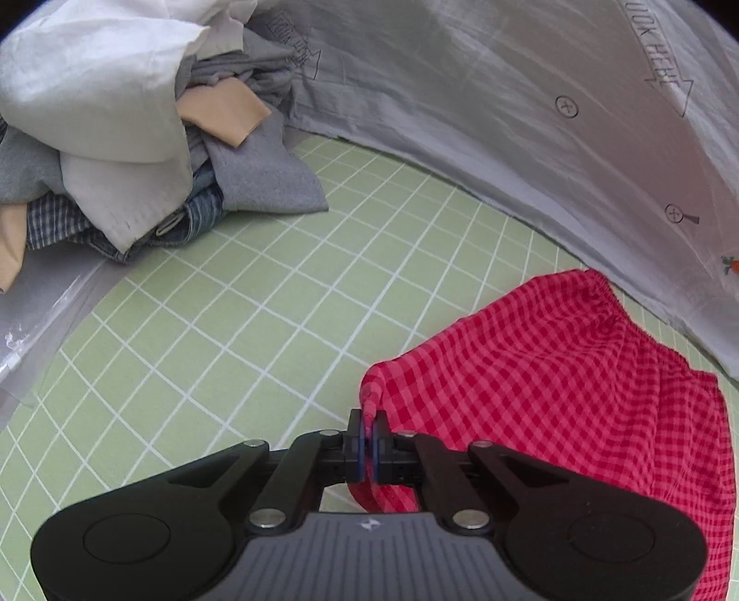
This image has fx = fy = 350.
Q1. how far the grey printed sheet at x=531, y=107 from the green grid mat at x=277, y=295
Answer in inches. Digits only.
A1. 14.1

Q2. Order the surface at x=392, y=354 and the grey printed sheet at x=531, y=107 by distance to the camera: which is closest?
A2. surface at x=392, y=354

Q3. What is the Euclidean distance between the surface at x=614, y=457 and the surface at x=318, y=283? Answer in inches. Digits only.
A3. 11.9

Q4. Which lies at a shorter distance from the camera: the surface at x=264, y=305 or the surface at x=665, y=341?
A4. surface at x=264, y=305

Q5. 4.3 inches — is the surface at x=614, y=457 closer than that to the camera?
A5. no

